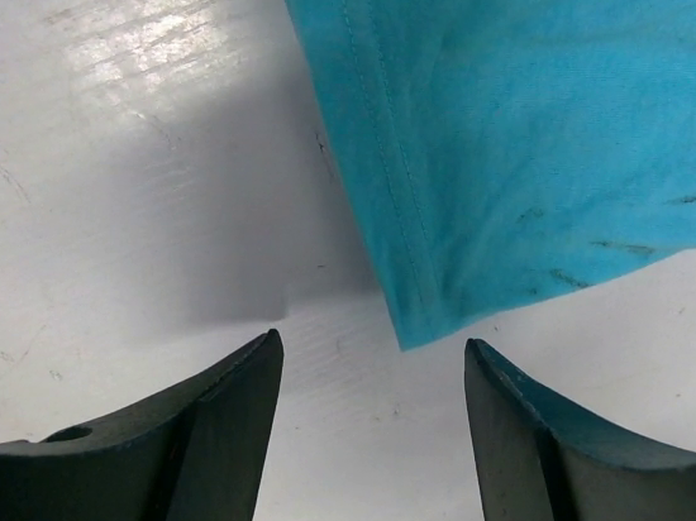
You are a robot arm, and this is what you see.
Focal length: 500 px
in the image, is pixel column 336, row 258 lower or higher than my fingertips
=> higher
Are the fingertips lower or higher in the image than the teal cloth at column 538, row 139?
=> lower
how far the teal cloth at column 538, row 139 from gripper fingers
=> ~7.9 cm
